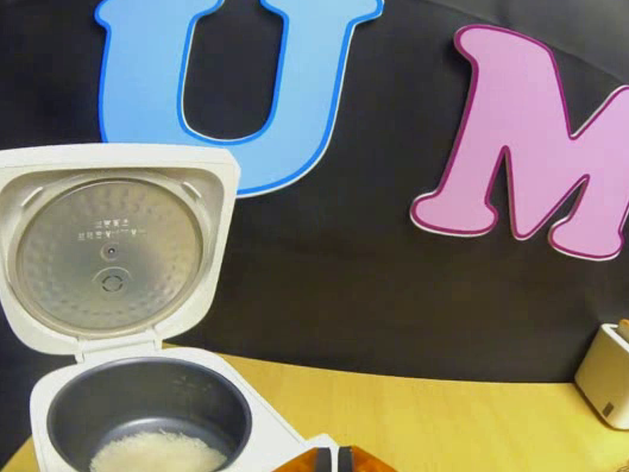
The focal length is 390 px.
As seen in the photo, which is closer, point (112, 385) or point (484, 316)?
point (112, 385)

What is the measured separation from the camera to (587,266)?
48.1 centimetres

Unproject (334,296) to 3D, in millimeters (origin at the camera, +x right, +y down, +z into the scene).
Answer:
(28, 96, 524)

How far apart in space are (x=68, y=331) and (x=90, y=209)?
5.85 inches

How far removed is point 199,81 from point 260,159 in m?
0.128

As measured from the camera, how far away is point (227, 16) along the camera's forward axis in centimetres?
35.0

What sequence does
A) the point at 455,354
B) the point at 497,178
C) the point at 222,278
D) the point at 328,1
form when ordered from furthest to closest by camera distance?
the point at 455,354
the point at 222,278
the point at 497,178
the point at 328,1

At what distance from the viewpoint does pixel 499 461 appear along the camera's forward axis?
1.365 feet

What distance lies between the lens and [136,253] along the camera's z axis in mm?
356

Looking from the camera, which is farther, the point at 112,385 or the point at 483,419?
the point at 483,419

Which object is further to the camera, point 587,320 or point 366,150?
point 587,320

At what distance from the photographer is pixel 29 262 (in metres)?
0.281

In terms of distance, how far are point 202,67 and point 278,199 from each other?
19.9cm

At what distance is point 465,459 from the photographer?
1.397ft

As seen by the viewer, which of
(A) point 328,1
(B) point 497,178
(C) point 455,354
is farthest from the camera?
(C) point 455,354

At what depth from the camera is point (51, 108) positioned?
38.6 cm

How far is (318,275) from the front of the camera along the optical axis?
1.654ft

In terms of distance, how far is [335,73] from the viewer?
1.243 feet

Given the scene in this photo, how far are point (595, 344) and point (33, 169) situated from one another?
0.912 metres

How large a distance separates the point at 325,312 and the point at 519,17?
52.0cm

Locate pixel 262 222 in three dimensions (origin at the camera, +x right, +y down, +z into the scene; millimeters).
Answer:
(-64, -19, 465)

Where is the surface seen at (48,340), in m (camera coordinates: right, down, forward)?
(-0.281, 0.111, 0.313)

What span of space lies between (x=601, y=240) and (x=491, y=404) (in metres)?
0.375
